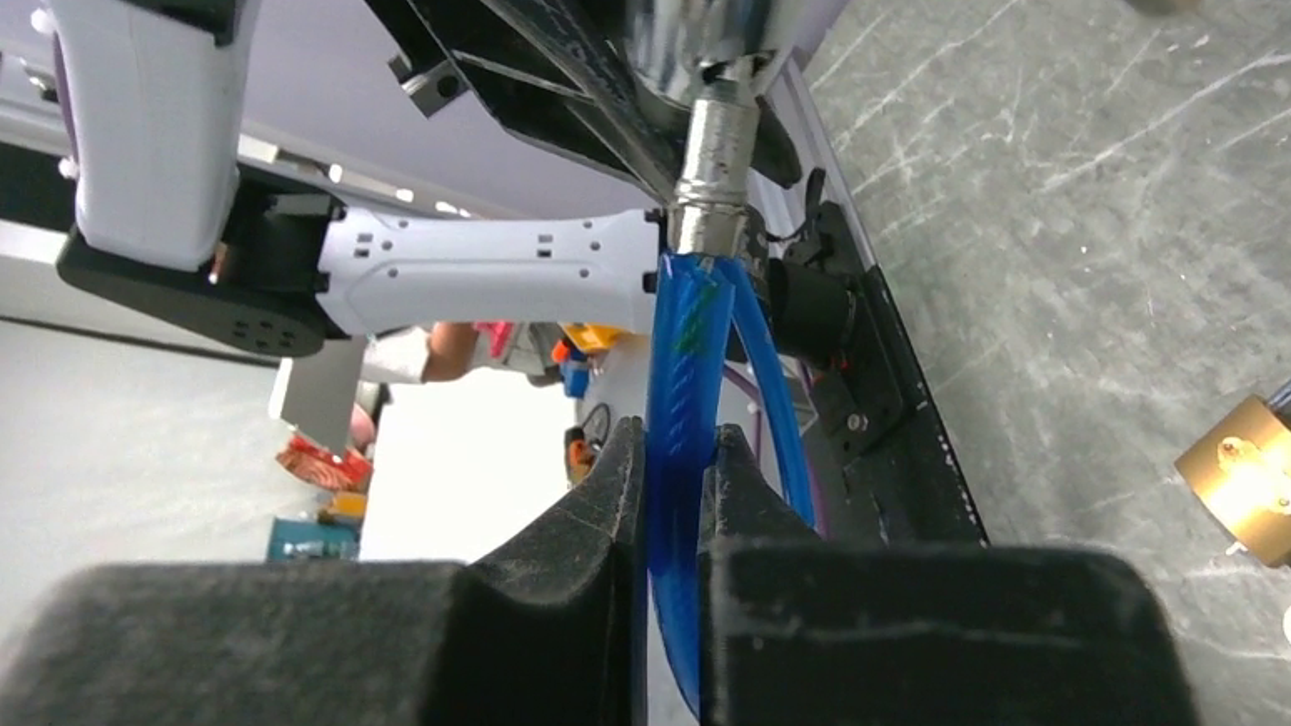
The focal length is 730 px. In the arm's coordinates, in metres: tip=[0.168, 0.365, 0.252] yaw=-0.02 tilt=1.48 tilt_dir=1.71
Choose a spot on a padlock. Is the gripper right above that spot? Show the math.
Padlock: pixel (1270, 486)
Going straight down, the gripper lands at: (1279, 562)
Offset right in the picture: about 0.008 m
Offset up in the picture: about 0.024 m
Picture right, in the arm's axes = (cos(yaw), sin(yaw)) = (cos(-0.02), sin(-0.02)) = (1.000, -0.020)
Picture up, in the arm's axes = (-sin(yaw), cos(yaw)) = (0.020, 1.000)
Move = offset right * picture right + offset up * picture up = 0.008 * (1.000, -0.020) + 0.024 * (0.020, 1.000) = (0.008, 0.024) m
Goal = tip + move = (0.168, 0.365) + (0.008, 0.024) = (0.176, 0.389) m
Distance to move = sqrt(0.008^2 + 0.024^2) = 0.025 m
Lined up (within 0.02 m)? 0.025 >= 0.02, so no
